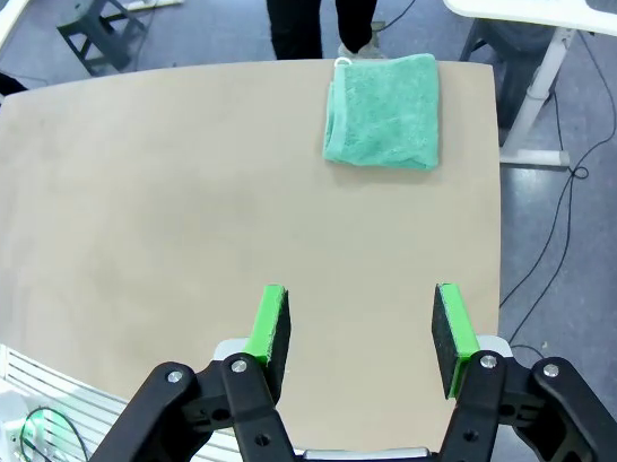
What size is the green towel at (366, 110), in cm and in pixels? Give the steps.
Physical span ≈ 16.8 cm
Opposite edges: (326, 110), (437, 112)
Apparent span = √((437 - 326)² + (112 - 110)²) = 111 px
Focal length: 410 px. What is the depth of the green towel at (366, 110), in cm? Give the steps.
Depth = focal length · physical span / apparent span = 410 · 16.8 / 111 = 62.1 cm
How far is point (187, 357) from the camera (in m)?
0.538
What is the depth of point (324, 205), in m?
0.585
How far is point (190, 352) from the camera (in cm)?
54.0
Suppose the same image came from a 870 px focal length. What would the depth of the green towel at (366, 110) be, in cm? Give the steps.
Depth = focal length · physical span / apparent span = 870 · 16.8 / 111 = 131.7 cm
